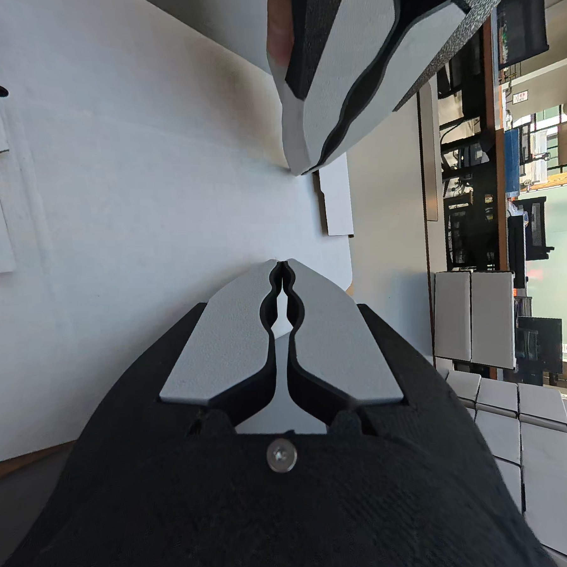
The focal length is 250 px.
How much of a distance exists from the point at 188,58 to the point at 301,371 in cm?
14.2

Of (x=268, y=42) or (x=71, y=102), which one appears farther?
(x=268, y=42)

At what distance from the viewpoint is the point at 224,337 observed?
0.082m

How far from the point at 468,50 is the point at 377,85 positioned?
1.997m

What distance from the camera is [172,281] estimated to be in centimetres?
10.8

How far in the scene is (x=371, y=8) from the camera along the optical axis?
0.082 metres

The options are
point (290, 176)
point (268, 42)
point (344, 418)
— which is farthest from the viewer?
point (290, 176)

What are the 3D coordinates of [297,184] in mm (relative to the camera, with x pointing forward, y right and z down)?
(172, 10, -68)

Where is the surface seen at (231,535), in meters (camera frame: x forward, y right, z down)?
(0.041, -0.008, 0.040)

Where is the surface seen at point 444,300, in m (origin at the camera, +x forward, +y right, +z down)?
(0.459, 0.289, 0.028)

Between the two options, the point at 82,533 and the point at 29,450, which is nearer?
the point at 82,533

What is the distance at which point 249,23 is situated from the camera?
0.140 metres

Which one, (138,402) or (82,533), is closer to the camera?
(82,533)

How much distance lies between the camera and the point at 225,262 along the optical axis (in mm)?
128

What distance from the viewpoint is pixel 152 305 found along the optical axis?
0.102 metres

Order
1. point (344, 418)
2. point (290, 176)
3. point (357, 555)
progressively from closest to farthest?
point (357, 555)
point (344, 418)
point (290, 176)

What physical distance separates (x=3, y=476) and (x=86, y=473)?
0.157 feet

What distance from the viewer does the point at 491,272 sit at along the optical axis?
42.4 centimetres

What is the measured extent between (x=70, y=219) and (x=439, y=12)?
0.151 metres

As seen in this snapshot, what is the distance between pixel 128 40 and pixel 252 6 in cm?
9.2

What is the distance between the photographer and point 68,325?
0.082 metres

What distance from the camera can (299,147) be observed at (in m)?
0.130
